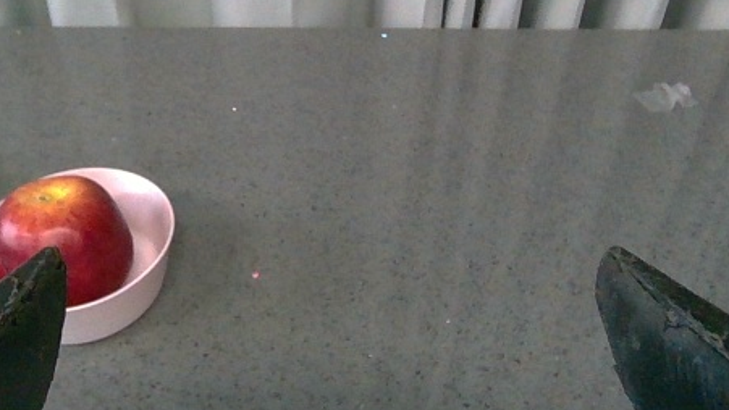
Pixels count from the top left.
**Question:** Please find the distance between the apple and the gripper's fingertips. [centimetres] Number only.
**Answer:** 28.5

**Question:** Please say distance from gripper finger tip until the bowl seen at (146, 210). [centimetres] Number only.
**Answer:** 34.0

